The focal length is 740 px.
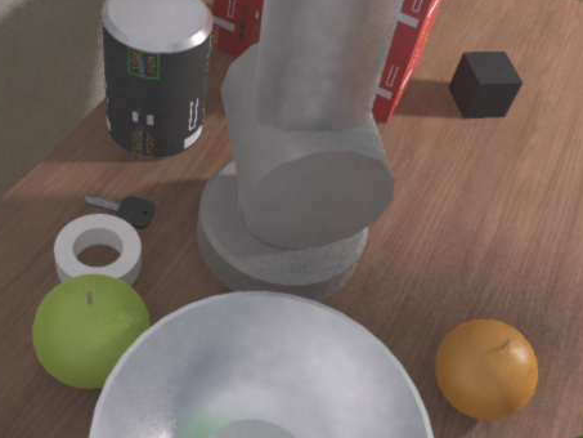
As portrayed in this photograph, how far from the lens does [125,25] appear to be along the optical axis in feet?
1.587

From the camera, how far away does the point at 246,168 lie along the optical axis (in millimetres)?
416

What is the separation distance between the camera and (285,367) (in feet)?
1.473

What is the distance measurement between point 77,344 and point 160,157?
19.5cm

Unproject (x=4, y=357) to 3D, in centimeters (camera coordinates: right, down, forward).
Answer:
(-17.4, 8.4, 44.7)

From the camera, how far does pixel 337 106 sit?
387 millimetres

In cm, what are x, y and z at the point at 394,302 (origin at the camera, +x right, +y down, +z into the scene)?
(7.2, 5.8, 51.8)

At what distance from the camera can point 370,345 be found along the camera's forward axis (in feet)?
1.389

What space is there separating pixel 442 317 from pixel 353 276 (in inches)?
2.68

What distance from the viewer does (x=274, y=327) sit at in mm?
441

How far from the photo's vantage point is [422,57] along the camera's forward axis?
2.276 ft

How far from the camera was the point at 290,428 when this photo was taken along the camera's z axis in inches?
17.48

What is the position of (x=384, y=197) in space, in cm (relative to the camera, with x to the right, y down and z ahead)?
(5.5, -1.2, 43.5)

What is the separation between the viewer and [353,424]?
43.5 cm
